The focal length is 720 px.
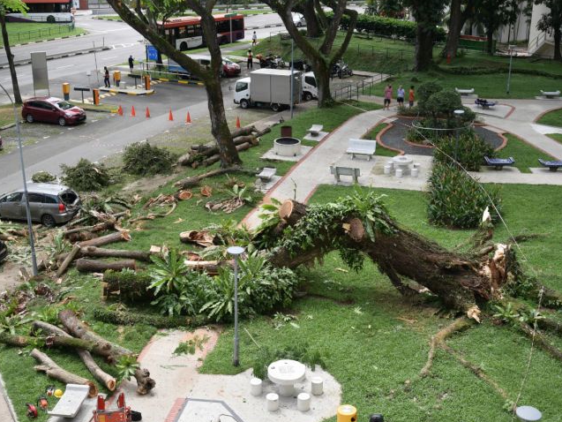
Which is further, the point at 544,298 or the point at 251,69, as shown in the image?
the point at 251,69

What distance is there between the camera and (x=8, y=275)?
20933 mm

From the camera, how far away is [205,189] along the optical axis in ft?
85.4

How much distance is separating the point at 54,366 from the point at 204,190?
1226cm

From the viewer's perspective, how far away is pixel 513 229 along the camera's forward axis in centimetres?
2198

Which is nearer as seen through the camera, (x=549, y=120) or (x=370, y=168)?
(x=370, y=168)

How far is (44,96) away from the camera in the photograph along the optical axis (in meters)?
41.6

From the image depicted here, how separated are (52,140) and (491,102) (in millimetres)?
22961

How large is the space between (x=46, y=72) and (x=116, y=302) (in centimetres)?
2792

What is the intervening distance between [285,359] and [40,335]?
18.7 ft

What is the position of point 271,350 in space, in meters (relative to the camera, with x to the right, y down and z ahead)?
(-0.20, 2.88, 14.95)

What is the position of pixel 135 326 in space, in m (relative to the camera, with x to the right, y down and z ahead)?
(-3.33, 2.64, 16.43)

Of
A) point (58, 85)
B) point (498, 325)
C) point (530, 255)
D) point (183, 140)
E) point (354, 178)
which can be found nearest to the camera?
point (498, 325)

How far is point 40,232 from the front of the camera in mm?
23920

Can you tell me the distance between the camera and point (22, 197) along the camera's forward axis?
24650 mm

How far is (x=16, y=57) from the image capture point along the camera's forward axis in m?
55.7

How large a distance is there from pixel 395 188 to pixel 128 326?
43.3ft

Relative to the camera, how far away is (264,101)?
134 ft

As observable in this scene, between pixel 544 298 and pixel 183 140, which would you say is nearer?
pixel 544 298

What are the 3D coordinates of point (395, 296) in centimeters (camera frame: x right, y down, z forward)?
(277, 206, 1751)

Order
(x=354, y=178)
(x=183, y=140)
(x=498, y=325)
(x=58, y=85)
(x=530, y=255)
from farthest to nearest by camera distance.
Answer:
1. (x=58, y=85)
2. (x=183, y=140)
3. (x=354, y=178)
4. (x=530, y=255)
5. (x=498, y=325)

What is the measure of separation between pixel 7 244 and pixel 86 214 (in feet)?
8.79

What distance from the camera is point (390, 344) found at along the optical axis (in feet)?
49.3
